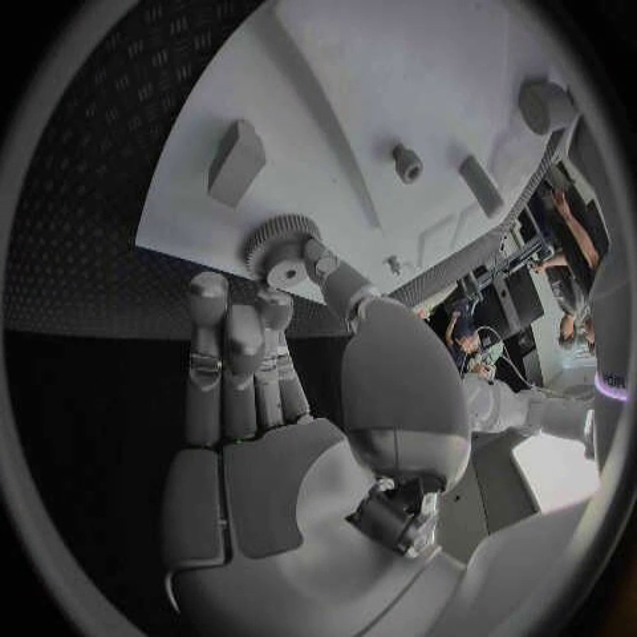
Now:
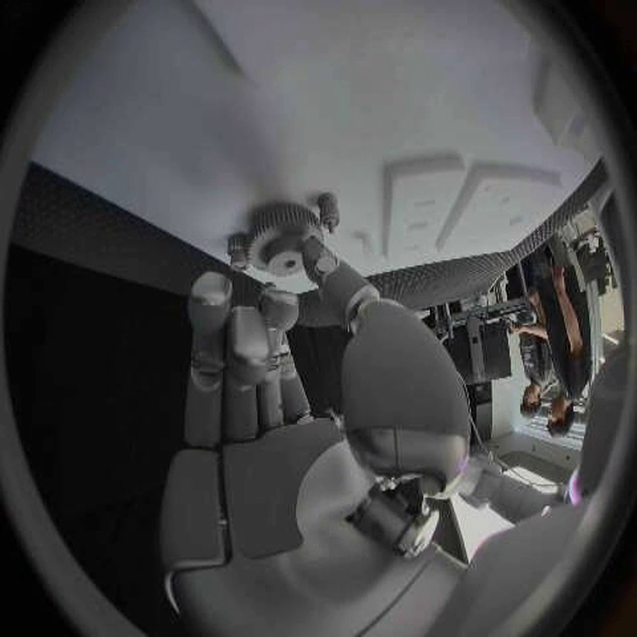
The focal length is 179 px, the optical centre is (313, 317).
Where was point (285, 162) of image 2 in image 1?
[378, 250]
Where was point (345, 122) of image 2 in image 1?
[405, 229]
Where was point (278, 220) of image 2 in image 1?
moved
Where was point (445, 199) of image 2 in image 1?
[449, 231]
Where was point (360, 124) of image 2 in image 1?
[410, 227]
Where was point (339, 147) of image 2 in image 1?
[401, 237]
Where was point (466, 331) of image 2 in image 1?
[494, 288]
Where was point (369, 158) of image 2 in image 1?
[413, 235]
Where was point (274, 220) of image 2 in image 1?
moved
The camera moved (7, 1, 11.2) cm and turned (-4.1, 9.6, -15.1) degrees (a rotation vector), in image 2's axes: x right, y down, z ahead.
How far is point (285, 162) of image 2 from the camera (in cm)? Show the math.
Same point in image 1: (378, 250)
Lens distortion: too large to triangulate
Depth ≈ 8.1 cm
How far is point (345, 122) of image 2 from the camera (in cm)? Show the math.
Same point in image 1: (405, 229)
Lens distortion: too large to triangulate
Depth ≈ 6.3 cm
